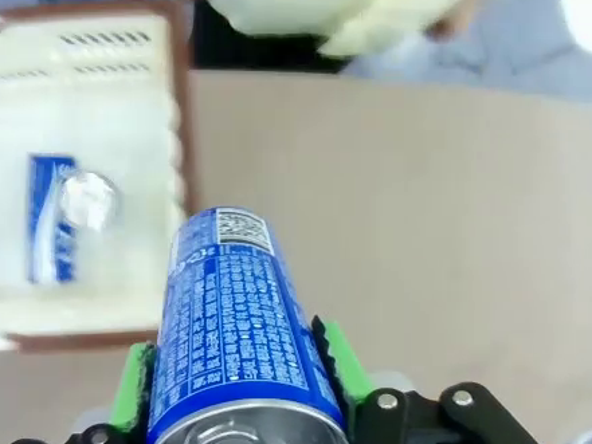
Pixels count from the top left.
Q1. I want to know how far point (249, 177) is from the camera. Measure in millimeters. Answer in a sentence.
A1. The depth of point (249, 177) is 557 mm.

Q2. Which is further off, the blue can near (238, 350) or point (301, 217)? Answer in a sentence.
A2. Given the blue can near (238, 350) and point (301, 217), the farther one from the lens is point (301, 217).

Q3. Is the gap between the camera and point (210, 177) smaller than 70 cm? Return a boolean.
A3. True

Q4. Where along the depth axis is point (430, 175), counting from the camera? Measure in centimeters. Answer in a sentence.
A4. Relative to the camera, point (430, 175) sits at a depth of 62.9 cm.

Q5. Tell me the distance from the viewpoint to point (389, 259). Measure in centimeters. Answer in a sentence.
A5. The camera is separated from point (389, 259) by 61.2 cm.

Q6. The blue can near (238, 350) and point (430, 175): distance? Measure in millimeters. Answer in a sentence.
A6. distance from the blue can near (238, 350) to point (430, 175) is roughly 557 mm

